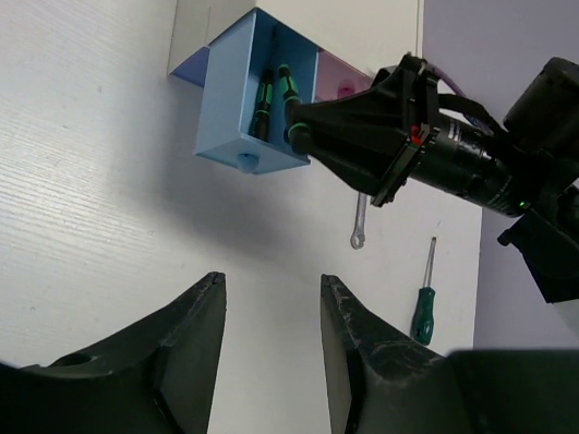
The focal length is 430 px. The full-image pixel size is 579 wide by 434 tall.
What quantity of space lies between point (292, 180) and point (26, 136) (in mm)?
303

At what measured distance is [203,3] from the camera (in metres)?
0.421

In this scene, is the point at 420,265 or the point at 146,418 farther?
the point at 420,265

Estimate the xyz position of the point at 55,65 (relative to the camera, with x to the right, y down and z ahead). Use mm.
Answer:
(-211, -136, 387)

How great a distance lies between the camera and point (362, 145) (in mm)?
309

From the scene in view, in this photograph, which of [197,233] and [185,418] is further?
[197,233]

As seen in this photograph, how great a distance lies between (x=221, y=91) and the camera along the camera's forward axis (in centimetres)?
35.7

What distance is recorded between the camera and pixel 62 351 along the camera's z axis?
14.34 inches

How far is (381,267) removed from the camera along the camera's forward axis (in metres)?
0.664

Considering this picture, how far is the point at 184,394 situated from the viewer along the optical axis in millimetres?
91

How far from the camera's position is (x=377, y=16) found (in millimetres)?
446

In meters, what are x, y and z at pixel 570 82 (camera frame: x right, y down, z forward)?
(0.197, -0.094, 0.301)

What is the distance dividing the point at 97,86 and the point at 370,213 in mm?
414

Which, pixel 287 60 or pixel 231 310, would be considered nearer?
pixel 287 60

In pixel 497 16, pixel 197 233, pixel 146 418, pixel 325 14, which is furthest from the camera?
pixel 497 16

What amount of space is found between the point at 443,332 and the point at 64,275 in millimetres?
637

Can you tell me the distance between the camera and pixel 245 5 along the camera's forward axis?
34.9 cm

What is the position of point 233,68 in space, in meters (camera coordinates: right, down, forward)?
(-0.045, -0.120, 0.349)

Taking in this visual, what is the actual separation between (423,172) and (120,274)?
28.9cm

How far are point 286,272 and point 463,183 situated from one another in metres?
0.262

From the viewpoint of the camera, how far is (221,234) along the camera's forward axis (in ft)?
1.585

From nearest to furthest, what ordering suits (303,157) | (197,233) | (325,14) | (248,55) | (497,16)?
(248,55) → (303,157) → (325,14) → (197,233) → (497,16)

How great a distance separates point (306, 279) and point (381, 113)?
294mm
